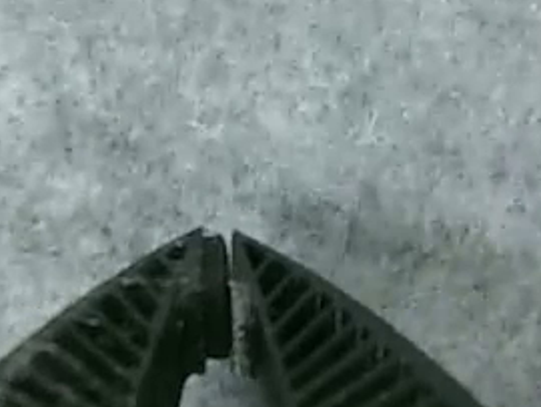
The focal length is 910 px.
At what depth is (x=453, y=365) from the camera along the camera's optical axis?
14.1 cm

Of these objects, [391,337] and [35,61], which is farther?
[35,61]

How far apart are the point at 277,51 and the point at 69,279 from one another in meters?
0.046

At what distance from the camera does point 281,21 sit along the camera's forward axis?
0.136m

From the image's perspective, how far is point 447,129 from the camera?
0.456 ft

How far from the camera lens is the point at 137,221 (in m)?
0.135

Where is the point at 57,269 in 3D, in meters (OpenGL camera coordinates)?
(-0.031, -0.010, -0.135)

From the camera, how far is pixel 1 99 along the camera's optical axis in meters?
0.133

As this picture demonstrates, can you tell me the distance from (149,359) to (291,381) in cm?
1.6

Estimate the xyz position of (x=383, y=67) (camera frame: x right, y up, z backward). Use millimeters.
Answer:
(17, 21, -137)

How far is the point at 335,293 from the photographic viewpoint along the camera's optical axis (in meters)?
0.115

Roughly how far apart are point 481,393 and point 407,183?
3.4 cm

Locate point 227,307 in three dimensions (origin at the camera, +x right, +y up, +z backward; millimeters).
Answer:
(-6, -14, -122)

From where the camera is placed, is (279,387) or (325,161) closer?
(279,387)

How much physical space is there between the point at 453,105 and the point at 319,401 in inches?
2.28

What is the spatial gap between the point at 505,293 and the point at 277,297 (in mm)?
43

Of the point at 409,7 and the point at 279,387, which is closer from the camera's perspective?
the point at 279,387

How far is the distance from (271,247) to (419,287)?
0.93 inches

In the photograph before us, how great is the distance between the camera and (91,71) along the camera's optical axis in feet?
0.438

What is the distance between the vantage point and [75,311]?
0.361ft

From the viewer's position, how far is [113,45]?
0.134 meters
